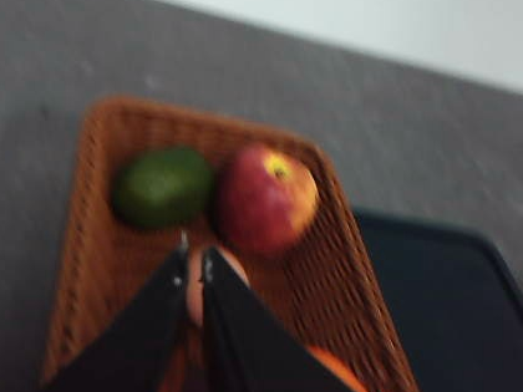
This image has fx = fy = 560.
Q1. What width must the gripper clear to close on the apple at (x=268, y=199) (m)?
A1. 0.072 m

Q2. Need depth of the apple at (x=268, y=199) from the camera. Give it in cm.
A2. 37.6 cm

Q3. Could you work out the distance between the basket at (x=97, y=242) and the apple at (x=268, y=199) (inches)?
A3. 4.5 in

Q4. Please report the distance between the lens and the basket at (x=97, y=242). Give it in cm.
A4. 33.8 cm

